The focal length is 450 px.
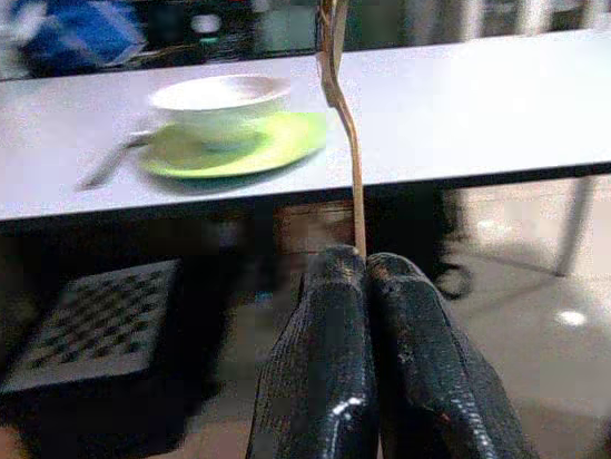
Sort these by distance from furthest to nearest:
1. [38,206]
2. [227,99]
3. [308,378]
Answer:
1. [227,99]
2. [38,206]
3. [308,378]

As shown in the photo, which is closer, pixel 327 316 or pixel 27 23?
pixel 327 316

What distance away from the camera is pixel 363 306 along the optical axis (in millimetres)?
73

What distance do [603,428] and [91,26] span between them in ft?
4.57

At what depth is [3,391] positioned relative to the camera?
0.85 meters

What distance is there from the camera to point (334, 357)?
0.06 m

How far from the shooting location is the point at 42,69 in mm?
1081

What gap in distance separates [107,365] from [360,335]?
0.92 metres

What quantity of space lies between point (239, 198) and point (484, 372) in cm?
37.0

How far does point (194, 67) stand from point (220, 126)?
53.4 cm

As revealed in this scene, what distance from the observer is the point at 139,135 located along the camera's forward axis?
0.58 m

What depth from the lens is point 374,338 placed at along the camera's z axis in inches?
2.95

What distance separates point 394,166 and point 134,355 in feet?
2.20

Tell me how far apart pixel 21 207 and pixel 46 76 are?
811mm

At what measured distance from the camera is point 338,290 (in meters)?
0.07

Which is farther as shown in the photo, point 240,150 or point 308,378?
point 240,150

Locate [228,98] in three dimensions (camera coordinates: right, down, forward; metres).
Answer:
(-0.093, -0.158, 0.553)

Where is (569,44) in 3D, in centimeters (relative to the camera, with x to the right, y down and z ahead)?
(53.4, -37.5, 88.8)

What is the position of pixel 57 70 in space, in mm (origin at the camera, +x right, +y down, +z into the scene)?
(-580, -371, 1083)

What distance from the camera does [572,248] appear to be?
44.74 inches

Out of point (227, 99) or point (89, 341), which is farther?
point (89, 341)

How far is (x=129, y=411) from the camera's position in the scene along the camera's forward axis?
2.825ft

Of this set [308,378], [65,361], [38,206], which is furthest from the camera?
[65,361]
